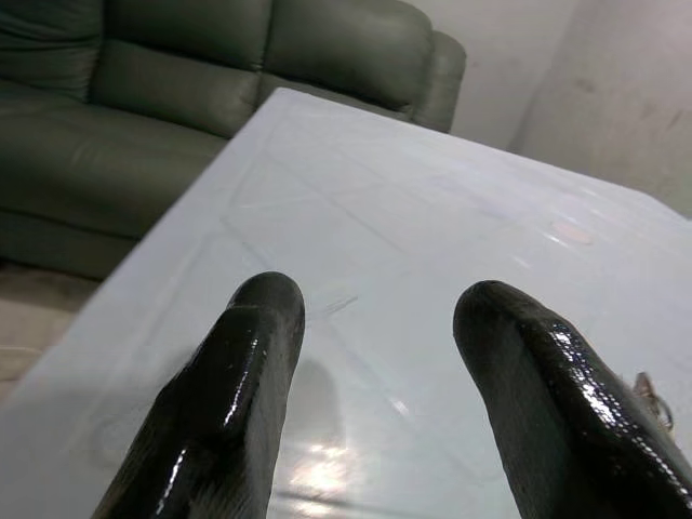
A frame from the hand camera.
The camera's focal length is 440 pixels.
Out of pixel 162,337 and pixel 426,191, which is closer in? Pixel 162,337.
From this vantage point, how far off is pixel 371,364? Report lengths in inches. 8.3 inches.
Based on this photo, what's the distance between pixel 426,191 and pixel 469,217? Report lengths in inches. 2.4 inches.
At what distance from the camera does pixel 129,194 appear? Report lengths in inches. 36.4 inches.
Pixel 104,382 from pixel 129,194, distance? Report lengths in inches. 34.3 inches.
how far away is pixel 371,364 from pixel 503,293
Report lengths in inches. 5.1 inches.
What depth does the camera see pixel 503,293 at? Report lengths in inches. 3.6 inches.
